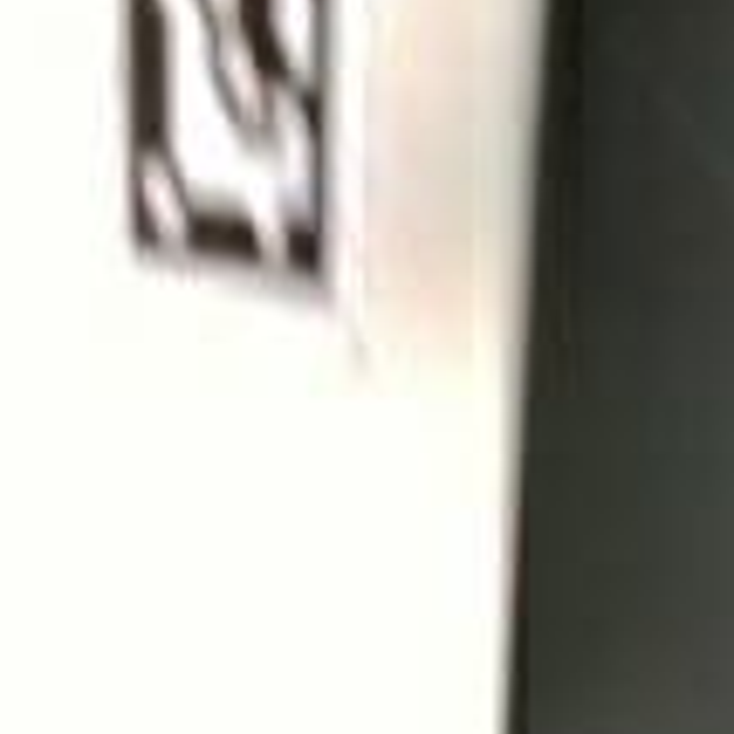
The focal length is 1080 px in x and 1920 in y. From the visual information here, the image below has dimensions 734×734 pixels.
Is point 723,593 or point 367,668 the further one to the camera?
point 723,593

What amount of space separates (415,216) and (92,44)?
0.032 meters

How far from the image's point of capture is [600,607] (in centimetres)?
14.7

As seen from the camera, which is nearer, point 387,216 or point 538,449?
point 387,216

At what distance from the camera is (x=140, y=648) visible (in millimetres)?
116

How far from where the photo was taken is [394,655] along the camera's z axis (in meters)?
0.115

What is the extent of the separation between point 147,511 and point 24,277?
0.059 feet

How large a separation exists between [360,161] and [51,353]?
33 mm

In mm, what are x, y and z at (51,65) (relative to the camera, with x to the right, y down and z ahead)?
(-30, -16, 107)

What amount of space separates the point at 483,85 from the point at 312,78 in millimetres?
17

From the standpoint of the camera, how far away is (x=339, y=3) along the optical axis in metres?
0.105

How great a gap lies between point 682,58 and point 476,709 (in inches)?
2.16

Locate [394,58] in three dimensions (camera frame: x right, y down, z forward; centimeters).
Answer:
(0.3, -1.7, 10.5)

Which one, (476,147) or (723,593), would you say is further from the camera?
(723,593)

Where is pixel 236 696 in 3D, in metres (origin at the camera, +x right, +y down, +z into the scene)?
(-0.014, 0.020, 0.116)

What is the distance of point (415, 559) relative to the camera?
0.113 metres

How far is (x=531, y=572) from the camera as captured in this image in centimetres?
14.7

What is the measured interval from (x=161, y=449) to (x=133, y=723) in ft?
0.058

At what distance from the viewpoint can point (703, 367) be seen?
0.142 meters

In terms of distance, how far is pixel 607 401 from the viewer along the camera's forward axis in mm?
143

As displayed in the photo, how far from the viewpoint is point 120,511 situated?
11.4 cm
